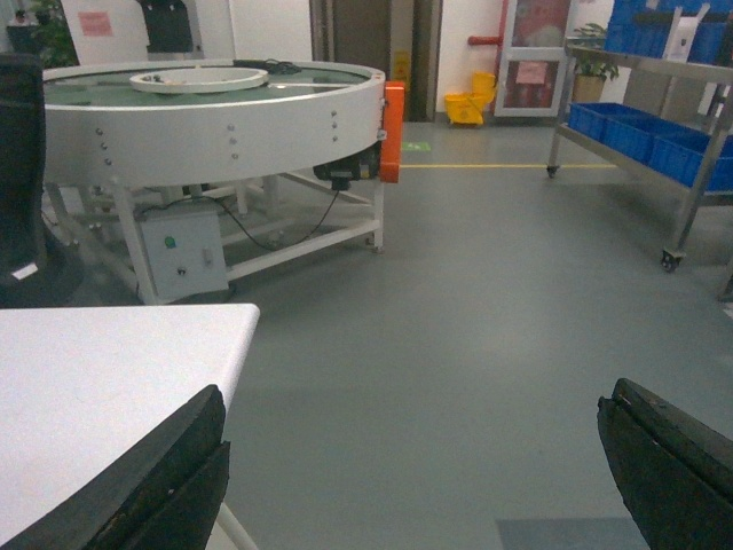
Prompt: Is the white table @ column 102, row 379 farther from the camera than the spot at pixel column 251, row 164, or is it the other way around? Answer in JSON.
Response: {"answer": "spot at pixel column 251, row 164"}

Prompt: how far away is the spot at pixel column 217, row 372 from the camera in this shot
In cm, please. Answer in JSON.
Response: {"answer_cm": 48.0}

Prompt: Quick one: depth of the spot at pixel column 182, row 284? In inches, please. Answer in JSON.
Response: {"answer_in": 66.7}

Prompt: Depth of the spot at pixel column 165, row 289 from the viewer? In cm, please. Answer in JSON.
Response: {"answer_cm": 167.6}

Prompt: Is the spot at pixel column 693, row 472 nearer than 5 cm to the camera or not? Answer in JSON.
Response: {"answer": false}

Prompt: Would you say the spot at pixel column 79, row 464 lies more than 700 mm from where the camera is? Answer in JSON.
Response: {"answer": false}

